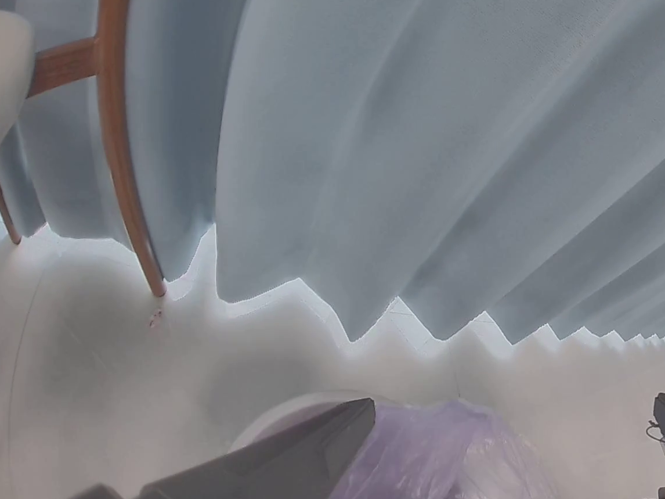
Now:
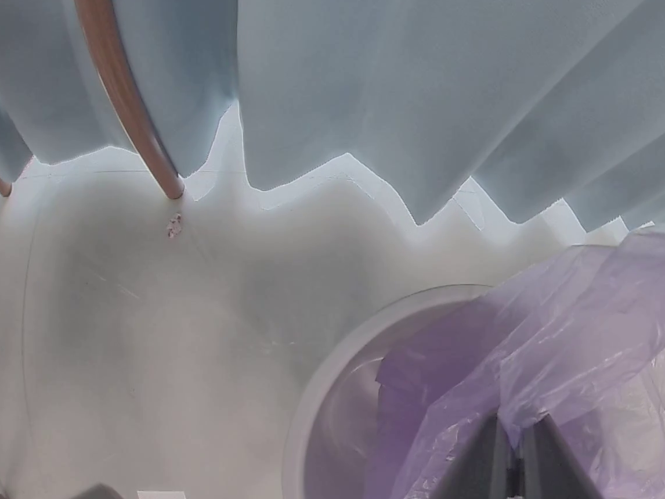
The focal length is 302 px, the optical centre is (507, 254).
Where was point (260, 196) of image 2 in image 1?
[226, 306]
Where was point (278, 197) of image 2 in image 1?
[241, 309]
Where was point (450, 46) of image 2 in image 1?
[362, 212]
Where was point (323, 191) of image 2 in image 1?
[277, 307]
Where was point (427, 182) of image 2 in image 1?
[357, 305]
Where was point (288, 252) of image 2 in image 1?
[243, 354]
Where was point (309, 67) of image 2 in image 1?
[266, 221]
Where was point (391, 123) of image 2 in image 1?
[329, 260]
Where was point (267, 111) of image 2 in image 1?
[235, 247]
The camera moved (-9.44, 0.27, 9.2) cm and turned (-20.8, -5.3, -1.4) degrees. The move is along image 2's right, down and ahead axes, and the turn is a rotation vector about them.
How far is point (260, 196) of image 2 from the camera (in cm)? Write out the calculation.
Match in image 1: (226, 306)
Lens distortion: too large to triangulate
Depth by eye ≈ 32.7 cm
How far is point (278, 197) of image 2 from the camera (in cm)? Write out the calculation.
Match in image 1: (241, 309)
Lens distortion: too large to triangulate
Depth by eye ≈ 34.2 cm
